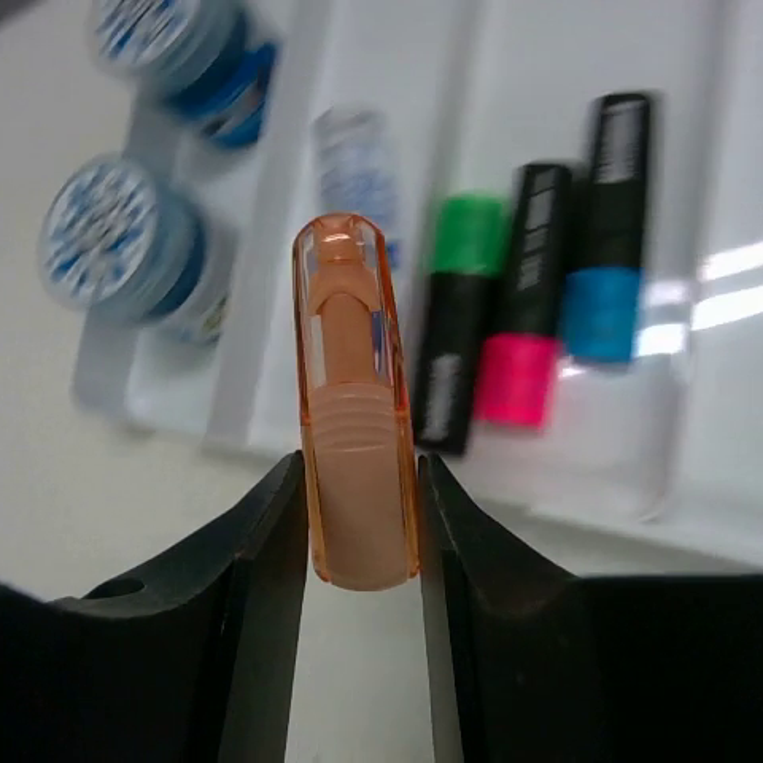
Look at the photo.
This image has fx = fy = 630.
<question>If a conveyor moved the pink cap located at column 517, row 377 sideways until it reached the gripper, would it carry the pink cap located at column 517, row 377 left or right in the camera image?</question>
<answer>left</answer>
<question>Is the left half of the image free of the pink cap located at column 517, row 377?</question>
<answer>yes</answer>
